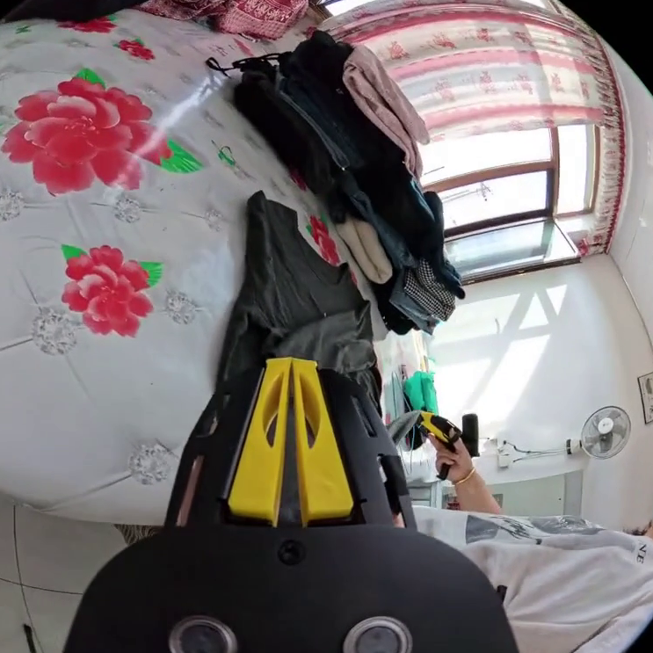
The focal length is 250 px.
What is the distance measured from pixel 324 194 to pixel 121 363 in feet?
2.654

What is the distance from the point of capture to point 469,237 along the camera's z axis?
2446 millimetres

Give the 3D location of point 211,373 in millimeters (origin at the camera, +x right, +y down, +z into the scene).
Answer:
(-117, 46, 230)

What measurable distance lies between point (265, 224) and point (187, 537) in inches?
14.61

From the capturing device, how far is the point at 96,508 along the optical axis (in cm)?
9.5

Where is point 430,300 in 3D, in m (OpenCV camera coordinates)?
(0.412, -0.112, 0.948)

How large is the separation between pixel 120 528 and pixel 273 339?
0.268 metres

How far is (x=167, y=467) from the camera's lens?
153 mm

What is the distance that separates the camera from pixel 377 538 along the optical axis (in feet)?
0.144

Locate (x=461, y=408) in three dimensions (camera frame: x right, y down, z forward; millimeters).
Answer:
(1366, 759, 2182)

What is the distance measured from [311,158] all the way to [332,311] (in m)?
0.418

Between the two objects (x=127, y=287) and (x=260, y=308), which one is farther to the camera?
(x=260, y=308)

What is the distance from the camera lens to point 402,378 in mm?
1162

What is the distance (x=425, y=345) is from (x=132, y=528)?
266.3cm

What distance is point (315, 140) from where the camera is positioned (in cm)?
55.3

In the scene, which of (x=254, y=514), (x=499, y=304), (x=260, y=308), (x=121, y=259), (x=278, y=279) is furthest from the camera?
(x=499, y=304)

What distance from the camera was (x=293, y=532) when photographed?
4.4 cm

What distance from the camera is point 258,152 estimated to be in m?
0.458

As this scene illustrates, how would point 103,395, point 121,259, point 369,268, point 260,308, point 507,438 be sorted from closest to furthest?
1. point 103,395
2. point 121,259
3. point 260,308
4. point 369,268
5. point 507,438

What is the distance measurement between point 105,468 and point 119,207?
0.235 m

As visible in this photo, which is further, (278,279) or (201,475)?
(278,279)

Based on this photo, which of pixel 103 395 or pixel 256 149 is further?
pixel 256 149

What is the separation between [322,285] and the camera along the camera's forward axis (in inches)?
21.50
